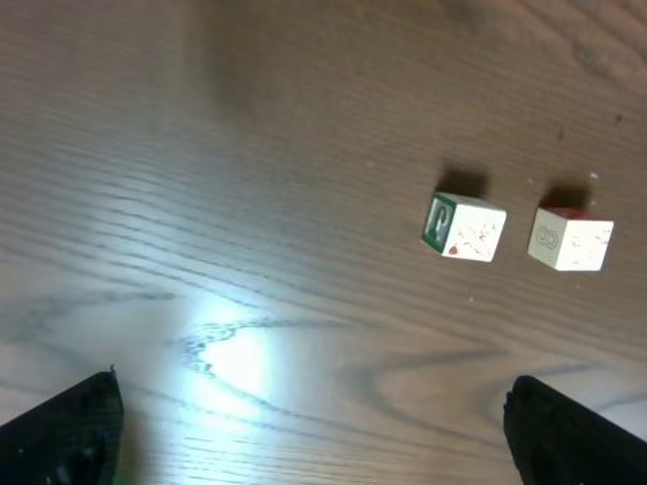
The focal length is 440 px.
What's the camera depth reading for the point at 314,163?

About 239 mm.

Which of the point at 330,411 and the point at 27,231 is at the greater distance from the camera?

The more distant is the point at 330,411.

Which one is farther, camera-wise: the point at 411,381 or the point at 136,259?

The point at 411,381, it's more distant.

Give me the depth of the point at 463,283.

Looks like 282 mm.

